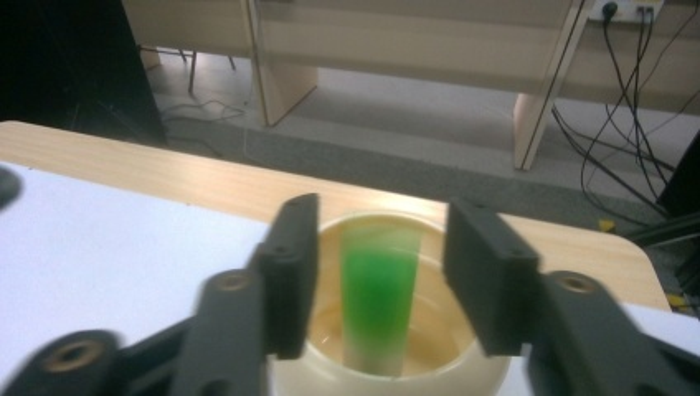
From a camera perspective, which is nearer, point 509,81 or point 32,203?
point 32,203

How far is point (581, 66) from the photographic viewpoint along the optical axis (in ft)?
4.19

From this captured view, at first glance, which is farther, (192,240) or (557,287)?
(192,240)

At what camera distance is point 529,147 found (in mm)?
1536

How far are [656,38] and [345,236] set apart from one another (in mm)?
1510

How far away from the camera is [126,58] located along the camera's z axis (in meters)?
1.15

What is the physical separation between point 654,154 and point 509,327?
7.028 feet

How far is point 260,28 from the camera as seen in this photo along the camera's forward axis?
58.87 inches

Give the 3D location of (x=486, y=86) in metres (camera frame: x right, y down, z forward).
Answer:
(0.543, -0.442, 1.422)

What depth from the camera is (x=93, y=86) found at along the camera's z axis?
110.2 cm

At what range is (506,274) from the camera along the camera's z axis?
2.80 inches

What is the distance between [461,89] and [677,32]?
117.6cm

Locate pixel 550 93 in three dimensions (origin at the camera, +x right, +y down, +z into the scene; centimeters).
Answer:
(76.3, -39.7, 135.4)

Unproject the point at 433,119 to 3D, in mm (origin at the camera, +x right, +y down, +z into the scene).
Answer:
(457, -426, 1954)

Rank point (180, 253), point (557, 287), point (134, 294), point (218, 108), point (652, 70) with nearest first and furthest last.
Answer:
point (557, 287) < point (134, 294) < point (180, 253) < point (652, 70) < point (218, 108)

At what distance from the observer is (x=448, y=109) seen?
2.05 m

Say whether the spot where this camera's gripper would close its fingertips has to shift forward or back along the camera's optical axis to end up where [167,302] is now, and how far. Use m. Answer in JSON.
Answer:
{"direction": "forward", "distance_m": 0.141}

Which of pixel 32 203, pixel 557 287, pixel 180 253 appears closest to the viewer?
pixel 557 287

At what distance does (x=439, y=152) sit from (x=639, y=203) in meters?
0.83

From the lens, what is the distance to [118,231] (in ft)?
1.01

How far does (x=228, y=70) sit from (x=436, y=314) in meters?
2.59

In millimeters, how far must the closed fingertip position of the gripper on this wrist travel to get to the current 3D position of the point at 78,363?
79

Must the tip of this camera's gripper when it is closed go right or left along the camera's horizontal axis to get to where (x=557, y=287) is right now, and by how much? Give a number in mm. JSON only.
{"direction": "right", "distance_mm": 29}

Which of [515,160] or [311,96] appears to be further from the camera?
[311,96]

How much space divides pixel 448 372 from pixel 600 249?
27.6 centimetres

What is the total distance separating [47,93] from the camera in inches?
43.50

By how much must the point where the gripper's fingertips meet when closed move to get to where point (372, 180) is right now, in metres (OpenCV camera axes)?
(0.089, -0.080, 1.426)
